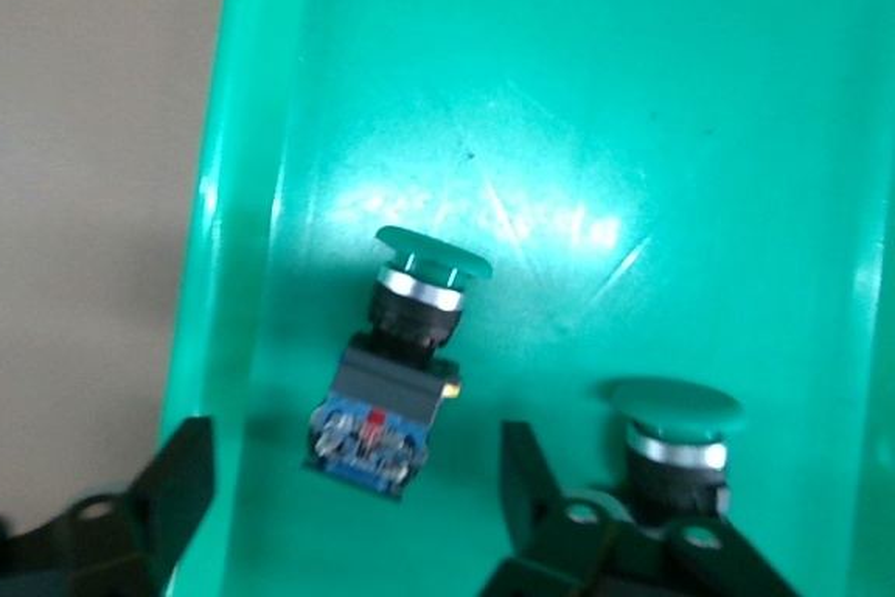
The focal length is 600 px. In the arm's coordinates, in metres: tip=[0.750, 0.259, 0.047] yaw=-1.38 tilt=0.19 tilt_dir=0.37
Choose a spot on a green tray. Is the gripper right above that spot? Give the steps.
Green tray: pixel (600, 52)
Spot straight below the gripper: (367, 429)
Offset right in the image: about 0.083 m
Offset up in the image: about 0.124 m
Image right, in the arm's axes = (cos(yaw), sin(yaw)) = (cos(-1.38), sin(-1.38)) = (0.190, -0.982)
Image up, in the arm's axes = (-sin(yaw), cos(yaw)) = (0.982, 0.190)
Move = offset right * image right + offset up * image up = 0.083 * (0.190, -0.982) + 0.124 * (0.982, 0.190) = (0.138, -0.058) m
Goal = tip + move = (0.750, 0.259) + (0.138, -0.058) = (0.888, 0.201) m
Length of the move = sqrt(0.138^2 + (-0.058)^2) = 0.150 m
Lined up (within 0.02 m)? 0.150 >= 0.02, so no
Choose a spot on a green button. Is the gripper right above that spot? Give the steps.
Green button: pixel (407, 349)
Spot straight below the gripper: (367, 429)
Offset right in the image: about 0.013 m
Offset up in the image: about 0.023 m
Image right, in the arm's axes = (cos(yaw), sin(yaw)) = (cos(-1.38), sin(-1.38)) = (0.190, -0.982)
Image up, in the arm's axes = (-sin(yaw), cos(yaw)) = (0.982, 0.190)
Move = offset right * image right + offset up * image up = 0.013 * (0.190, -0.982) + 0.023 * (0.982, 0.190) = (0.025, -0.008) m
Goal = tip + move = (0.750, 0.259) + (0.025, -0.008) = (0.775, 0.251) m
Length of the move = sqrt(0.025^2 + (-0.008)^2) = 0.026 m
Lined up (within 0.02 m)? 0.026 >= 0.02, so no
